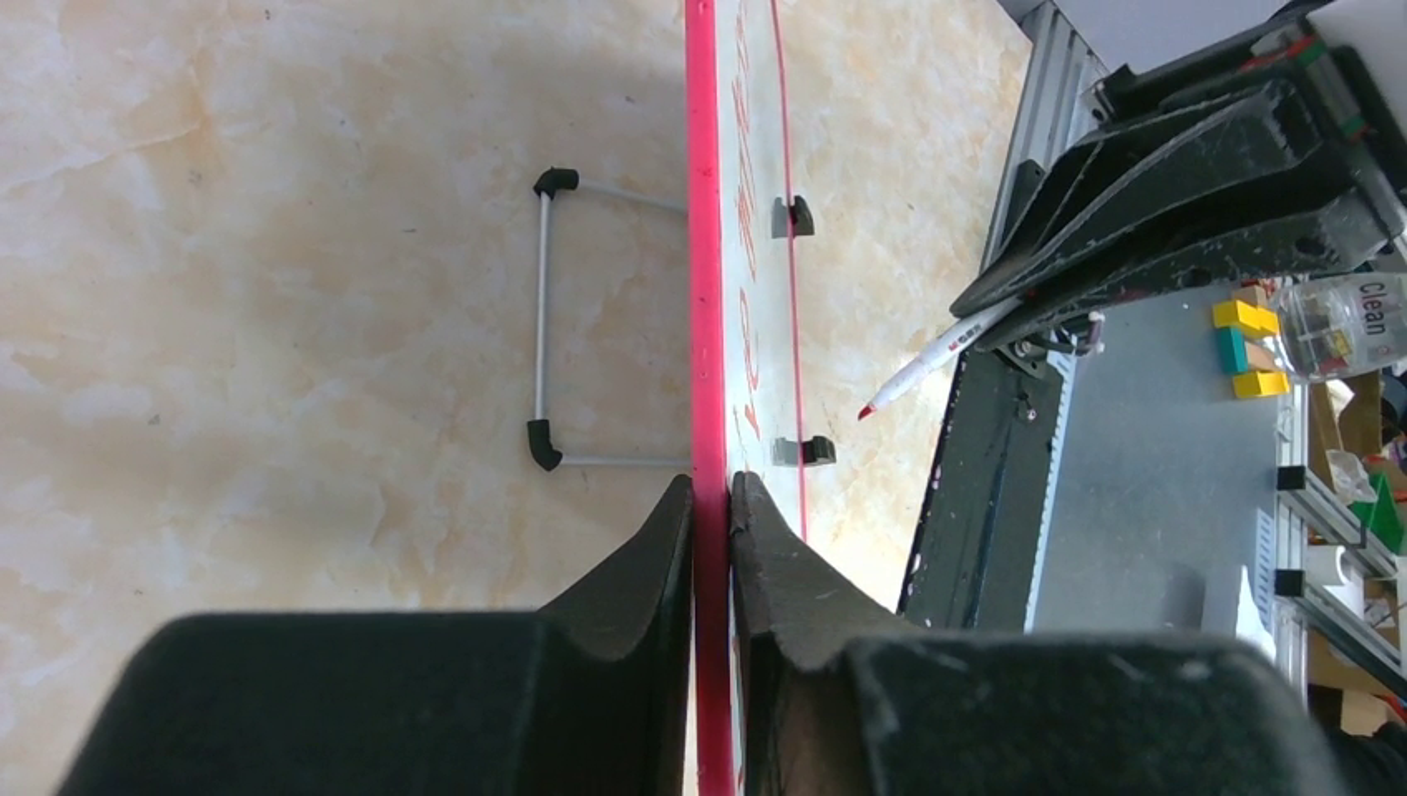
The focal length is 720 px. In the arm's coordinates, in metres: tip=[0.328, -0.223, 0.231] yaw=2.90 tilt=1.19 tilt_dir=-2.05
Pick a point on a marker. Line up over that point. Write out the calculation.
Marker: at (959, 335)
Where the gripper would land: (480, 541)
Offset right in the picture: about 0.141 m
Offset up in the picture: about 0.076 m
Picture right, in the arm's axes = (cos(yaw), sin(yaw)) = (cos(2.90), sin(2.90)) = (-0.971, 0.239)
Picture up, in the arm's axes = (-sin(yaw), cos(yaw)) = (-0.239, -0.971)
Move = offset right * picture right + offset up * picture up = 0.141 * (-0.971, 0.239) + 0.076 * (-0.239, -0.971) = (-0.155, -0.040) m
Goal = tip + move = (0.328, -0.223) + (-0.155, -0.040) = (0.173, -0.263) m
Distance to move = sqrt((-0.155)^2 + (-0.040)^2) = 0.160 m
Already lined up (within 0.02 m)? 0.160 >= 0.02, so no
